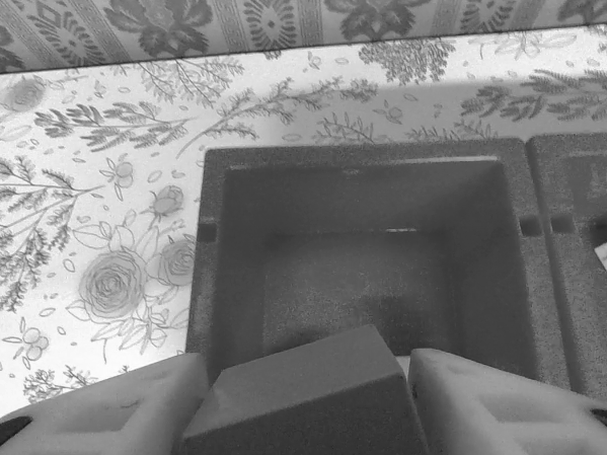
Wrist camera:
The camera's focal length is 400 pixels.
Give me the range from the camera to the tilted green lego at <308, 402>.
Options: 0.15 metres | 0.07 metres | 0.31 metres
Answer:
0.07 metres
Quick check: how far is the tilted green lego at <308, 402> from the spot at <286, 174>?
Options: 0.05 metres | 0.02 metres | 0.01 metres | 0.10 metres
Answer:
0.10 metres
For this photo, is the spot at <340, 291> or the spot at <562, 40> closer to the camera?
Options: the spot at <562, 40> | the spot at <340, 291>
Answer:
the spot at <340, 291>
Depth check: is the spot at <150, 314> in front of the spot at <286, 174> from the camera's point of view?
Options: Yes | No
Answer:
No
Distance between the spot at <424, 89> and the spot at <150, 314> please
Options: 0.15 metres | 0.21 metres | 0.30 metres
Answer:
0.21 metres
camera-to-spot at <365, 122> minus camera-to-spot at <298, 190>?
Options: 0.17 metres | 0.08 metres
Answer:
0.08 metres
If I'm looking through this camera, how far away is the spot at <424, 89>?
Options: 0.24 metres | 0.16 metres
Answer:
0.24 metres
